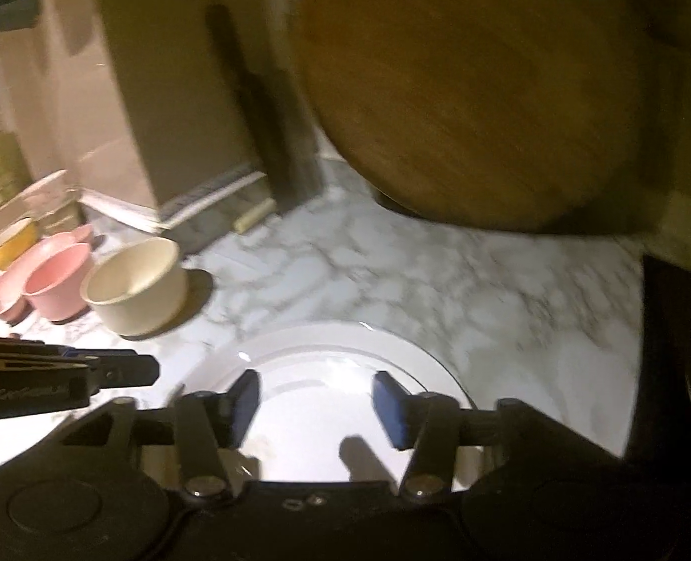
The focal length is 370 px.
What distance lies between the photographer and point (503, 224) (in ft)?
1.31

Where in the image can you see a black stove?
[680, 376]

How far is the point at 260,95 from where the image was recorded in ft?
1.42

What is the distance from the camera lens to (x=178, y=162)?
403mm

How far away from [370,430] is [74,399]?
177mm

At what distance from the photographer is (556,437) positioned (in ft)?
0.22

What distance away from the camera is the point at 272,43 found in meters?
0.44

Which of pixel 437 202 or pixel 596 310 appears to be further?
pixel 437 202

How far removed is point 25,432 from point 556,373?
18.59 inches

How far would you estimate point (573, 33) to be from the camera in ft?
0.77

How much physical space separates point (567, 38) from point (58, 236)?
31.50 inches

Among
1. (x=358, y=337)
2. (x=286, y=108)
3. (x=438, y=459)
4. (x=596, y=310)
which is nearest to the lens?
(x=438, y=459)

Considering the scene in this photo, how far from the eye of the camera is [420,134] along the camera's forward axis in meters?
0.37

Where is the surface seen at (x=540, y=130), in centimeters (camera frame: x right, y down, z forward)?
(19.7, -15.0, 31.3)

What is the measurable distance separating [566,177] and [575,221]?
0.07 m

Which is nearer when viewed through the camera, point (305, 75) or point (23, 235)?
point (305, 75)

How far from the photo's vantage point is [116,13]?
0.27m

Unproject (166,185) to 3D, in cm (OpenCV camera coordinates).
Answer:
(-21.3, -11.7, 40.1)
